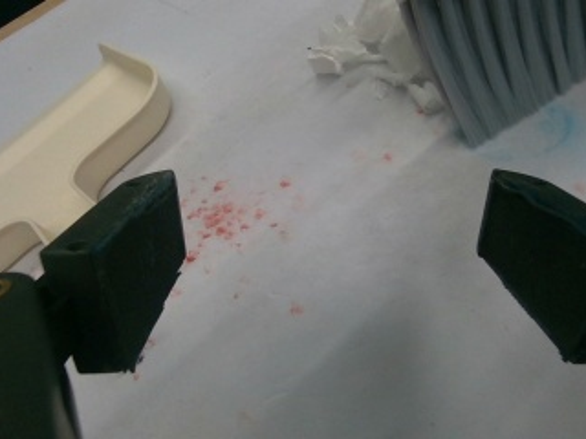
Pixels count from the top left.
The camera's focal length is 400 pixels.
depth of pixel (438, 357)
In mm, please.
Approx. 120 mm
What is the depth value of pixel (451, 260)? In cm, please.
Approx. 13.6 cm
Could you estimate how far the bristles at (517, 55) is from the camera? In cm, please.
Approx. 14.8 cm
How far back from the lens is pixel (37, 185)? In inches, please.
Approx. 8.8 in
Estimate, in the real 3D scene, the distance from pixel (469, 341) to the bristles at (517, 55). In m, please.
Approx. 0.110 m
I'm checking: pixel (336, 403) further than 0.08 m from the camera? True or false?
True
